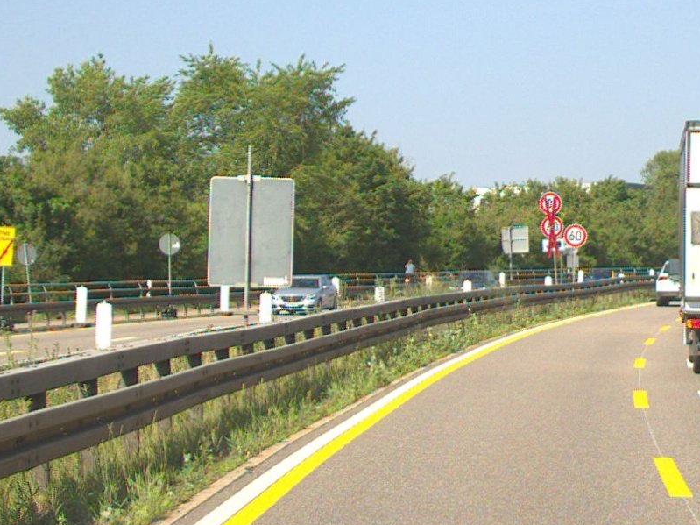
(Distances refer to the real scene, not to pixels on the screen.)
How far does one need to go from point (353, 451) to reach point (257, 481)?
322 centimetres

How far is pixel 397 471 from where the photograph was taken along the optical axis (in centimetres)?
2149

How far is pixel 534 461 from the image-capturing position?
73.9 feet

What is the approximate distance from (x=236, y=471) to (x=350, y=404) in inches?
354

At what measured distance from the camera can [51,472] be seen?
17.8 metres

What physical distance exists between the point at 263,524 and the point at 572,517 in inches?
75.7

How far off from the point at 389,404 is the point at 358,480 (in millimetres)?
10278

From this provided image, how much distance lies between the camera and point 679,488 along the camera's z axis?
19.9m

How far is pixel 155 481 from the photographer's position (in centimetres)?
1868

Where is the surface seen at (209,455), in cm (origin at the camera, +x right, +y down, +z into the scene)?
(-104, 142, 2234)

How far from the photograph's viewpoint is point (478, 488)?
64.8ft

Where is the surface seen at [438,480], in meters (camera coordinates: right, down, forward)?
(0.61, 1.48, 20.53)

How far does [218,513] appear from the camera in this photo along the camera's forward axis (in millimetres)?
17996

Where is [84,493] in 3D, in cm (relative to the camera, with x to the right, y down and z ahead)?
(-157, 136, 1783)

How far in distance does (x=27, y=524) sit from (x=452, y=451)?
7.86 meters

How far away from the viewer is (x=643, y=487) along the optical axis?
793 inches

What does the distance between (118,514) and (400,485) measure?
3121 millimetres

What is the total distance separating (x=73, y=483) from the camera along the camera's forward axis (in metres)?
18.6
